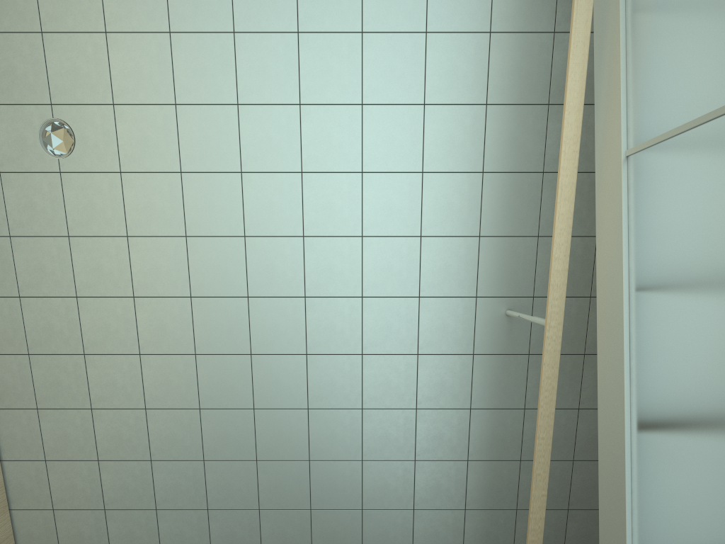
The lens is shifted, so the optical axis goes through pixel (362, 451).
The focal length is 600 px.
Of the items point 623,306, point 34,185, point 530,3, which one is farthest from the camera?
point 34,185

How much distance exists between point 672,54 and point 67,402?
334 centimetres

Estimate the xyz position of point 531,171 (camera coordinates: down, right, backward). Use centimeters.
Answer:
(-150, 90, -321)

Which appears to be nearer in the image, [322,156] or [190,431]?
[322,156]

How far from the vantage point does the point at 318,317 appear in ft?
11.3

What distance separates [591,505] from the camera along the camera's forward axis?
148 inches

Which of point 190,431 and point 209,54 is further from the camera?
point 190,431

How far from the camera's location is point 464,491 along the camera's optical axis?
374 cm

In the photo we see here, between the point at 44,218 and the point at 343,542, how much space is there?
252cm

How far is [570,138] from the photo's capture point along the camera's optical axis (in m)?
2.40

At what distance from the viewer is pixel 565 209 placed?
8.11 ft

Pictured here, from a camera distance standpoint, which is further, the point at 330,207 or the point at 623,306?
the point at 330,207

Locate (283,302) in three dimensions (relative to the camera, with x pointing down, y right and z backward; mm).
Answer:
(-850, -447, -3408)

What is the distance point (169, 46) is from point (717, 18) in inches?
101

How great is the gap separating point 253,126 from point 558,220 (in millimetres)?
1708

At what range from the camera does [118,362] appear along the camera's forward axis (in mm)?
3505

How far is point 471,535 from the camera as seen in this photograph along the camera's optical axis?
3821 millimetres

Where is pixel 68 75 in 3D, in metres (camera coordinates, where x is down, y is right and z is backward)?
(-1.93, -1.51, -3.08)

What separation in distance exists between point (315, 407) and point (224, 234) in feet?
3.55

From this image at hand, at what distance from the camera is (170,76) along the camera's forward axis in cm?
309

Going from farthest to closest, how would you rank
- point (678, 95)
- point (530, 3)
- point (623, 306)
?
1. point (530, 3)
2. point (623, 306)
3. point (678, 95)

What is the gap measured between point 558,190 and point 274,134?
1.57 meters

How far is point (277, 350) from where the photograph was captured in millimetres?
3487
